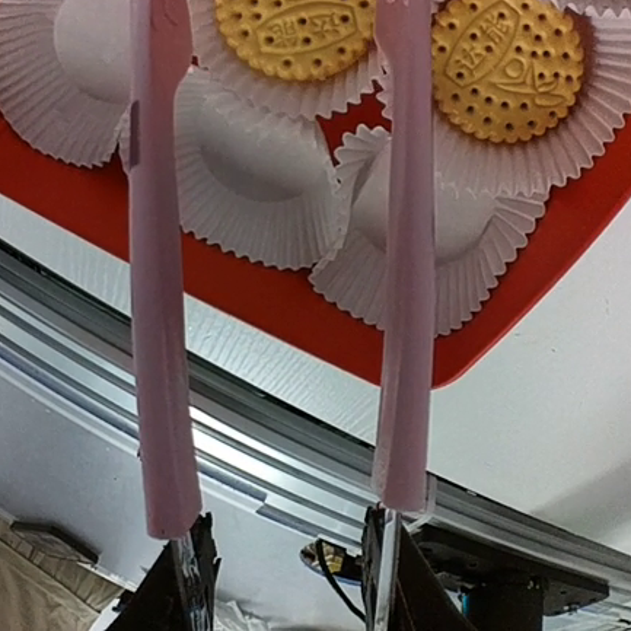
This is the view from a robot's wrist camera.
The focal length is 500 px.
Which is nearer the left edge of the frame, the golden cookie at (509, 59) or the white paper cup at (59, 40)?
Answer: the white paper cup
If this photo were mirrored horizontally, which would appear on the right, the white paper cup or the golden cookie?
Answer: the white paper cup
